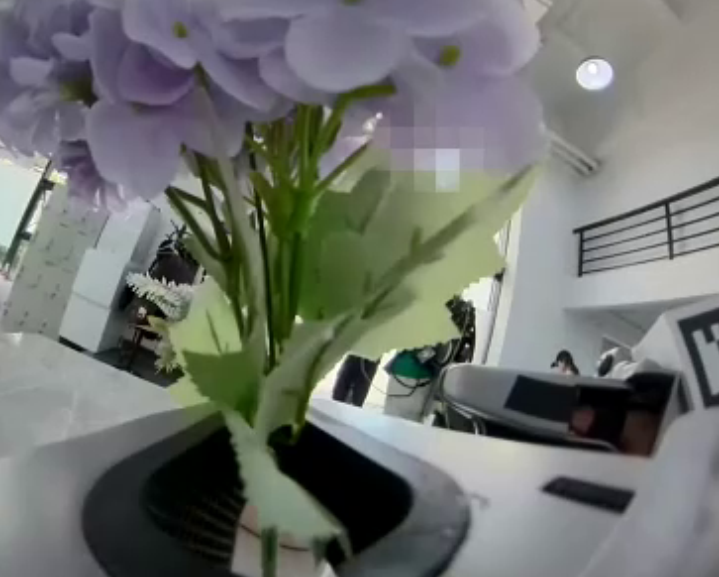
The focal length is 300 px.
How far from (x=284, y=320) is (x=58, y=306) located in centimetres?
359.9

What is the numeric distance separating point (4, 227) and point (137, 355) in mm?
2677

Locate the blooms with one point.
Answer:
(266, 44)

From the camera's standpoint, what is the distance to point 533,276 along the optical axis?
425.6cm

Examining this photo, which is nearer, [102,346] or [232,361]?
[232,361]

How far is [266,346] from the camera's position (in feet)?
0.313

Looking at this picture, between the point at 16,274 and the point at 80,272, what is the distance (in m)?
0.994

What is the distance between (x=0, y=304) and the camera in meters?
1.907

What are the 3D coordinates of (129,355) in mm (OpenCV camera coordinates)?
(-2185, 744, 2353)

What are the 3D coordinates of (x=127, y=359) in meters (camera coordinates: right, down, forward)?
(-2.168, 0.774, 2.306)

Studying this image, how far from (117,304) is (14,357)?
8.335 feet

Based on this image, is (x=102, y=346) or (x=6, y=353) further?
(x=102, y=346)

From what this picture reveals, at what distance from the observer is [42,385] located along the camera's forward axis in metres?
0.359

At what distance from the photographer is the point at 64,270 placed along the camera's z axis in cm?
210.3

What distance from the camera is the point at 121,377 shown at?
1.939 feet

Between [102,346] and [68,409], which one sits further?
[102,346]

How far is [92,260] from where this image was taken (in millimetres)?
2176

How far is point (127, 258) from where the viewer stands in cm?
229.5
